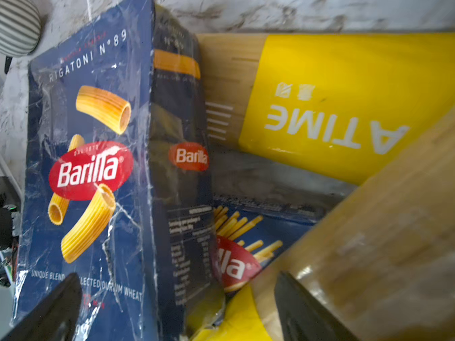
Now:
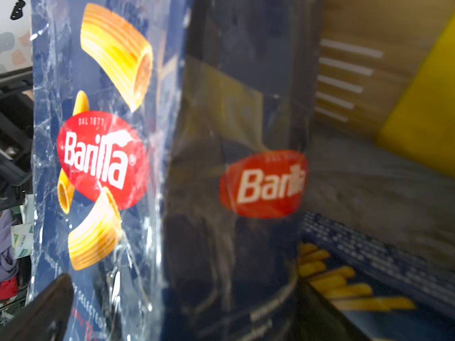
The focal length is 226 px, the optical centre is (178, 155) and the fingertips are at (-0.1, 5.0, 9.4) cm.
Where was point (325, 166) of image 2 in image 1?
[224, 169]
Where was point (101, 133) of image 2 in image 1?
[96, 154]
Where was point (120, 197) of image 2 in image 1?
[114, 183]
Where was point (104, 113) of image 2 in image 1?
[98, 142]
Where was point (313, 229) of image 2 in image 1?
[219, 198]
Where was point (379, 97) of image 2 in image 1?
[235, 127]
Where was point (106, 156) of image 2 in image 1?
[101, 165]
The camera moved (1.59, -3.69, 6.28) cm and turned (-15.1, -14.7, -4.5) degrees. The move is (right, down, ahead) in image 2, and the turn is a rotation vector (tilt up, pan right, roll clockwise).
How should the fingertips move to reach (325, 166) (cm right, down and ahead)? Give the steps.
Same point in image 1: (224, 169)
Lens distortion: small
With the camera's turn undone = (224, 169) rotated by (15.1, 14.7, 4.5) degrees = (292, 114)
Disparity in y = 114 - 166 = -52 px
Pixels from centre = 114 - 155 = -41 px
Depth = (focal length × move down - pixels from centre × move ahead) / disparity = (226 × (-3.69) - (-41) × 6.28) / (-52) = (-833.94 - (-257.48)) / (-52) = -576.46 / (-52) = 11.1 cm
Right of the camera = (x - centre x) × depth / focal length = (325 - 178) × 11.1 / 226 = 7.2 cm
Down from the camera = (y - centre y) × depth / focal length = (166 - 155) × 11.1 / 226 = 0.5 cm
Offset = (right, down, depth) - fingertips = (7.2, 0.5, 11.1) - (-0.1, 5.0, 9.4) = (7.3, -4.5, 1.7) cm
Between the fingers? no
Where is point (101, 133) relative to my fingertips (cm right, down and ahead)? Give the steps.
Same point in image 1: (96, 154)
Lens distortion: small
With the camera's turn undone = (96, 154) rotated by (15.1, 14.7, 4.5) degrees = (158, 90)
Disparity in x = 158 - 101 = 57 px
Pixels from centre = 158 - 178 = -20 px
Depth = (focal length × move right - pixels from centre × move ahead) / disparity = (226 × 1.59 - (-20) × 6.28) / 57 = (359.34 - (-125.6)) / 57 = 484.94 / 57 = 8.5 cm
Right of the camera = (x - centre x) × depth / focal length = (101 - 178) × 8.5 / 226 = -2.9 cm
Down from the camera = (y - centre y) × depth / focal length = (133 - 155) × 8.5 / 226 = -0.8 cm
Offset = (right, down, depth) - fingertips = (-2.9, -0.8, 8.5) - (-0.1, 5.0, 9.4) = (-2.8, -5.8, -0.9) cm
Between the fingers? no
